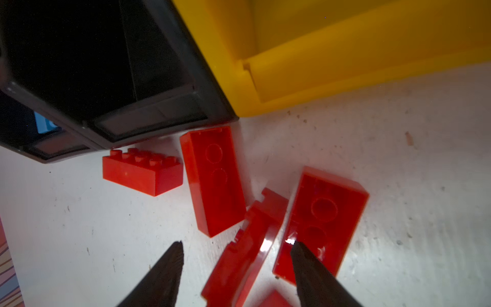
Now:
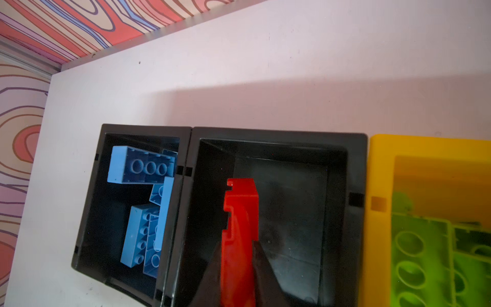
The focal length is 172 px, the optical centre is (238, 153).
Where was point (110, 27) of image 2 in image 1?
out of view
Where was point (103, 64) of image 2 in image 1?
out of view
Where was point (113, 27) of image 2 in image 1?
out of view
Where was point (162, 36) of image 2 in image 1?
out of view
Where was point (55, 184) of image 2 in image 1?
out of view
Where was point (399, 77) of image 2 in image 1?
out of view
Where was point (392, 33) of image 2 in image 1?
out of view
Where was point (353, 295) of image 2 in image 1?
moved
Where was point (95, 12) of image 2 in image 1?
out of view
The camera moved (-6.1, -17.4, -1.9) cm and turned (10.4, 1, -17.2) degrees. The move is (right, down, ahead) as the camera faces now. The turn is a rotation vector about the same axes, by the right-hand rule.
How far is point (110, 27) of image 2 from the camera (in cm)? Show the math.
Match in image 1: out of view, so can't triangulate
Depth by eye ≈ 33.2 cm
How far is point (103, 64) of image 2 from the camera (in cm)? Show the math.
Match in image 1: out of view, so can't triangulate
Depth by eye ≈ 35.6 cm
